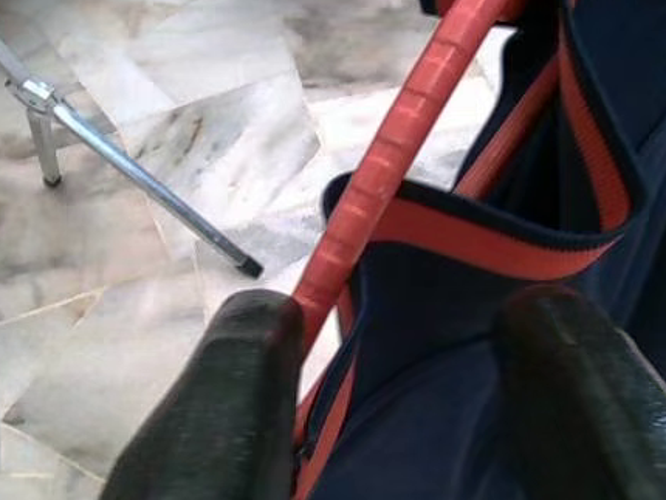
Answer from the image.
- true distance the spot at (x=186, y=262) to the spot at (x=28, y=393): 297 mm
- line length the spot at (x=319, y=259) to the spot at (x=422, y=135): 26 mm
- the spot at (x=319, y=259) depth estimate: 99 mm
- the spot at (x=593, y=147) depth: 115 mm
- distance the spot at (x=10, y=458) to the spot at (x=17, y=465): 17 mm
